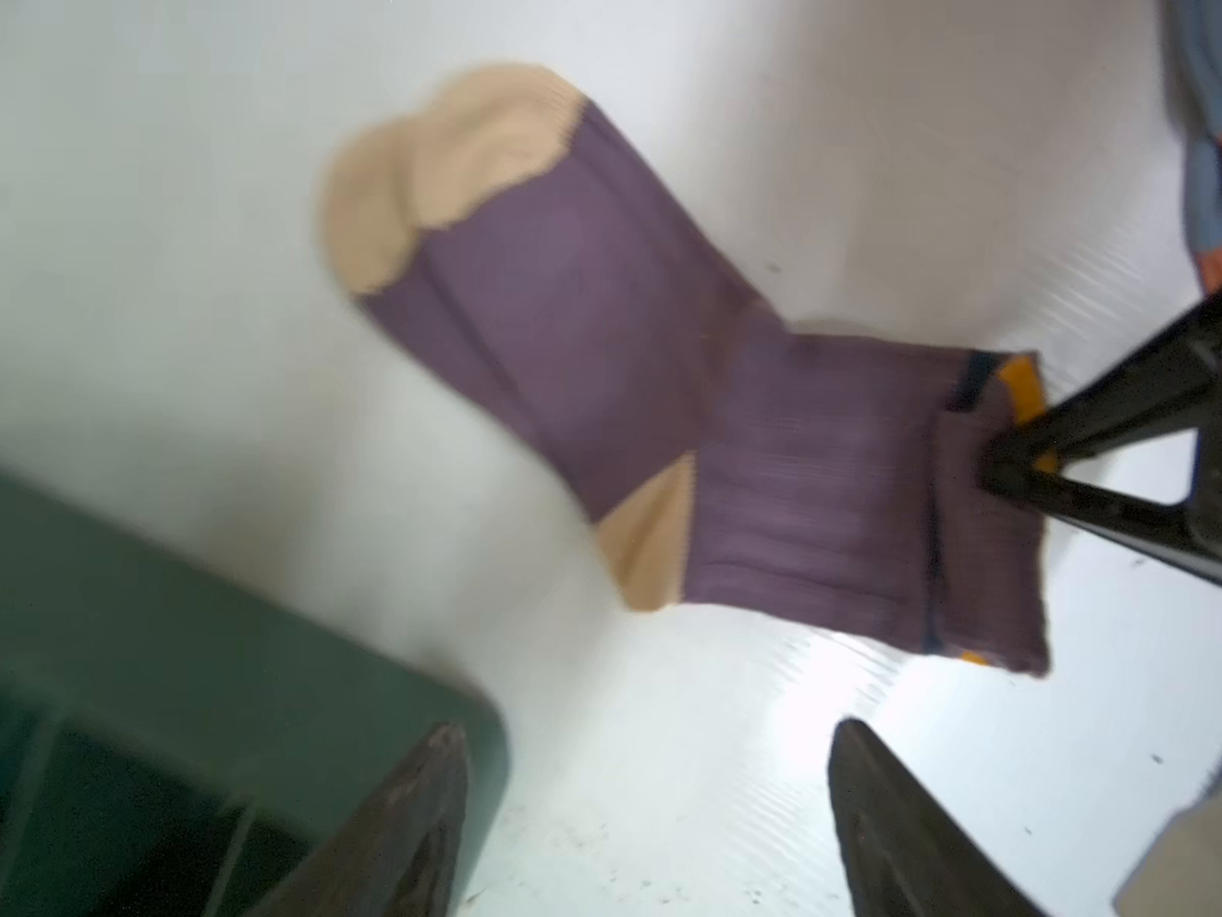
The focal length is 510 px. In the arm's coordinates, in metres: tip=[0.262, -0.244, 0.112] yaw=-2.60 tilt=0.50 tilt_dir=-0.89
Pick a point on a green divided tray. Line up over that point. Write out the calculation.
Green divided tray: pixel (155, 733)
Going straight down, the gripper lands at: (665, 612)
Error right in the picture ≈ -0.112 m
Error up in the picture ≈ -0.005 m
Picture right, in the arm's axes = (cos(yaw), sin(yaw)) = (cos(-2.60), sin(-2.60)) = (-0.857, -0.516)
Picture up, in the arm's axes = (-sin(yaw), cos(yaw)) = (0.516, -0.857)
Move = error right × picture right + error up × picture up = -0.112 × (-0.857, -0.516) + (-0.005) × (0.516, -0.857) = (0.093, 0.062) m
Goal = tip + move = (0.262, -0.244) + (0.093, 0.062) = (0.355, -0.182) m
Distance to move = √(0.093² + 0.062²) = 0.112 m
Lined up before the move (within 0.02 m)? 0.112 ≥ 0.02, so no
